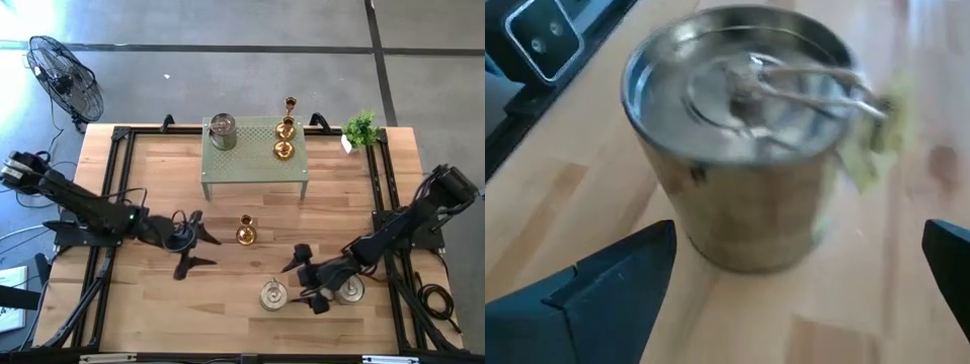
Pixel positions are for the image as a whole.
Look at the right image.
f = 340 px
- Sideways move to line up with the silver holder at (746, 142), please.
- left: 0.7 inches
